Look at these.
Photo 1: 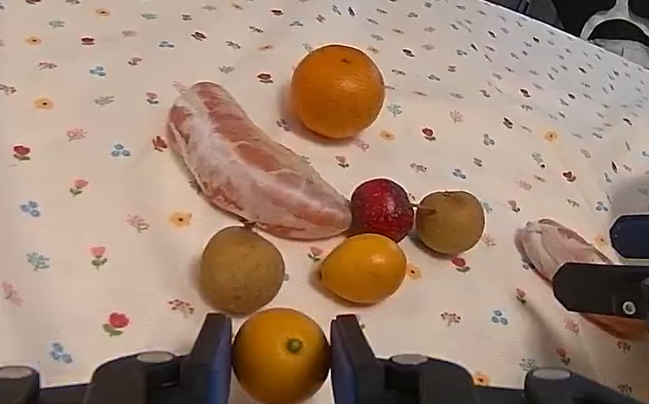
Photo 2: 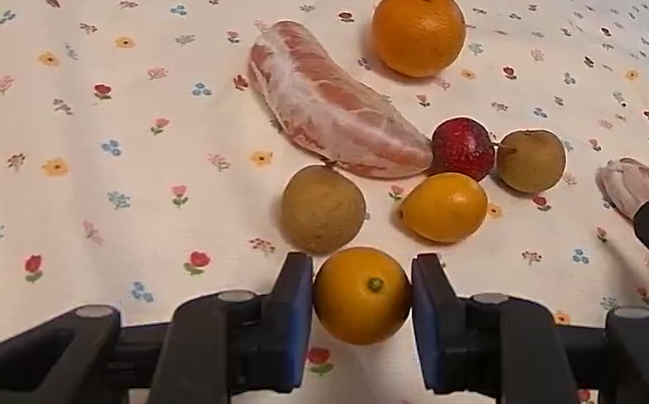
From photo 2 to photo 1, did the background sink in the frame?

Yes

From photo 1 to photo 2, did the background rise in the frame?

Yes

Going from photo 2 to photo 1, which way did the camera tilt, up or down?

Up

